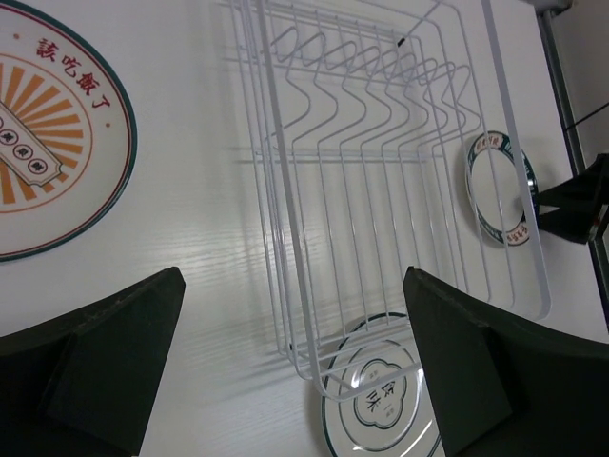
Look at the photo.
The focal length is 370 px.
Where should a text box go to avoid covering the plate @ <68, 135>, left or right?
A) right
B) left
A) right
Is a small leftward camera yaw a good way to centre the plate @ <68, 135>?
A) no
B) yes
B) yes
